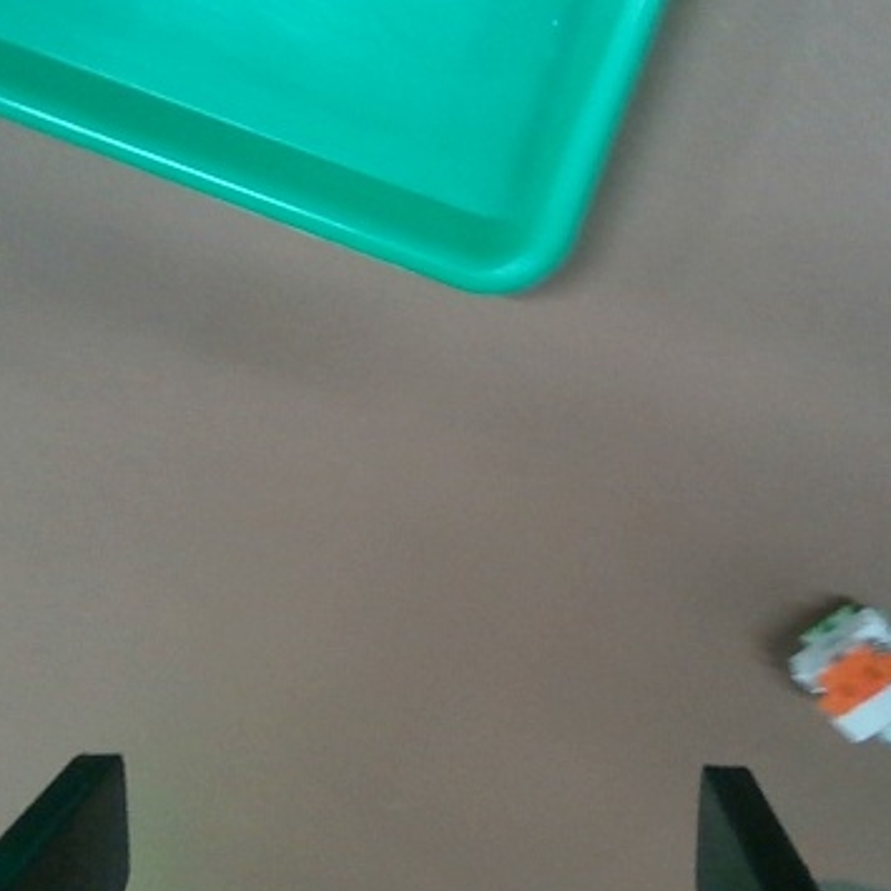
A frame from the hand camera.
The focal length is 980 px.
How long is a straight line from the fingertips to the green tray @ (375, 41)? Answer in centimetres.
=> 25.6 centimetres.
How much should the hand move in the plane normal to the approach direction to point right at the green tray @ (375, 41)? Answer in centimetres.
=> 2.3 centimetres left, 18.5 centimetres up.
